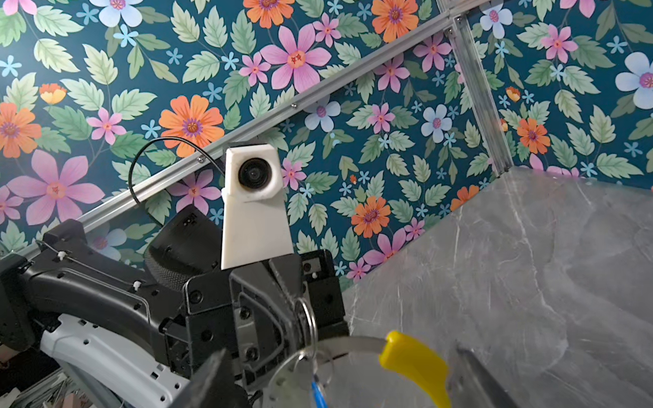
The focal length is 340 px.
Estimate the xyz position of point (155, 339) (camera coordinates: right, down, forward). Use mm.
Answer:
(-149, 109, 318)

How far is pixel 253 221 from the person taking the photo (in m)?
0.235

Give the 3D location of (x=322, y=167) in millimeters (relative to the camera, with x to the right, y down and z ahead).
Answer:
(-4, -83, 787)

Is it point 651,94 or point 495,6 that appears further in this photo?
point 495,6

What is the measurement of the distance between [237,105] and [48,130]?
0.331 metres

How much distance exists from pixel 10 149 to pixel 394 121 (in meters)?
0.753

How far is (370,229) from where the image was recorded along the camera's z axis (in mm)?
853

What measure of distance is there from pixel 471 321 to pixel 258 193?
0.449 m

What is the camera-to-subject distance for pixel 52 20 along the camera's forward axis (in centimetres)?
58.6

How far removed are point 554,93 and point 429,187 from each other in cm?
33.3

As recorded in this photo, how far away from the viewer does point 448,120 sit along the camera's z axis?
847mm

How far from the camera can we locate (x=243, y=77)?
2.281 feet

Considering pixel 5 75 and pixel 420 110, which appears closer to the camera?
pixel 5 75

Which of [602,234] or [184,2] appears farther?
[184,2]

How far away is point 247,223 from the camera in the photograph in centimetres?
23.3

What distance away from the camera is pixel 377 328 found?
631 mm

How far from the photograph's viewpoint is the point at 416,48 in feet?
2.568
